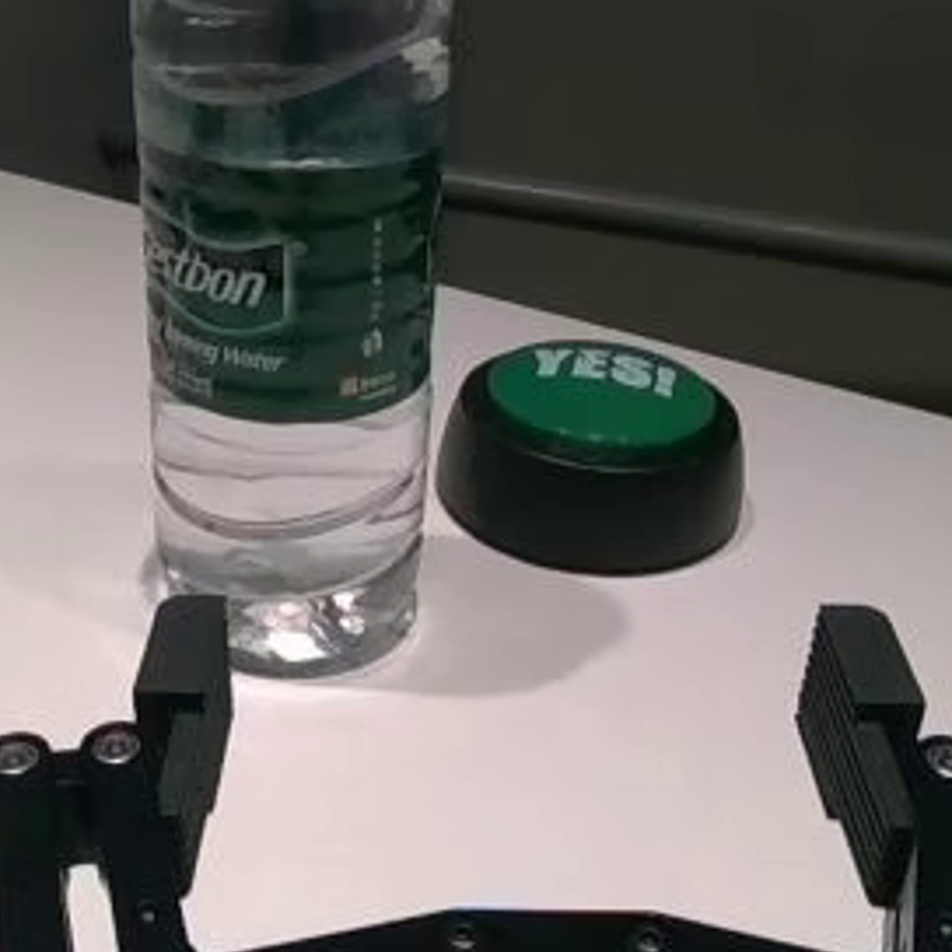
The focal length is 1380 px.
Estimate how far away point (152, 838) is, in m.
0.136
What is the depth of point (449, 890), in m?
0.244
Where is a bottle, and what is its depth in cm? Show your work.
Location: (299, 155)
Edge pixels: (138, 147), (442, 147)
Apparent size = 442 - 138 = 304 px
Physical size ≈ 5.6 cm
Distance from the camera = focal length · physical size / apparent size = 1380 · 5.6 / 304 = 25.4 cm
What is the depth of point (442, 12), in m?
0.249
